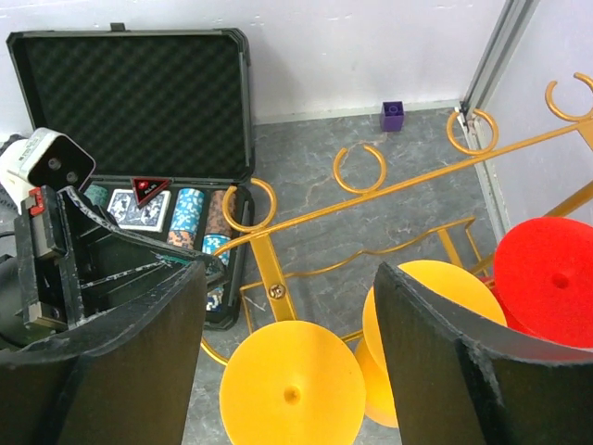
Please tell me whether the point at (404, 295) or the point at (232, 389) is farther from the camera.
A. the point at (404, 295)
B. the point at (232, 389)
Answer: B. the point at (232, 389)
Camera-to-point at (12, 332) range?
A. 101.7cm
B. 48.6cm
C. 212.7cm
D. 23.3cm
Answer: D. 23.3cm
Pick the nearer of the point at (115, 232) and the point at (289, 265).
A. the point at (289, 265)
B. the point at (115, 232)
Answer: B. the point at (115, 232)
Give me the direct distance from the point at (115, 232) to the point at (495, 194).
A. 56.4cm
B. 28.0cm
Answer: A. 56.4cm
